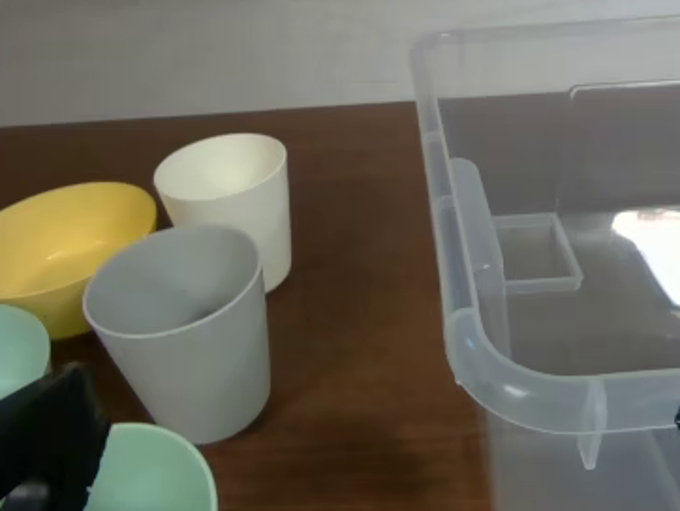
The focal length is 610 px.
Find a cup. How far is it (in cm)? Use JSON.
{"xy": [222, 177], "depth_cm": 37.8}
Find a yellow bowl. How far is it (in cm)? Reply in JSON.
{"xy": [27, 258], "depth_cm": 40.0}
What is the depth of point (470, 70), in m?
0.375
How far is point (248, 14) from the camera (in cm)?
59.3
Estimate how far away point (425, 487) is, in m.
0.263
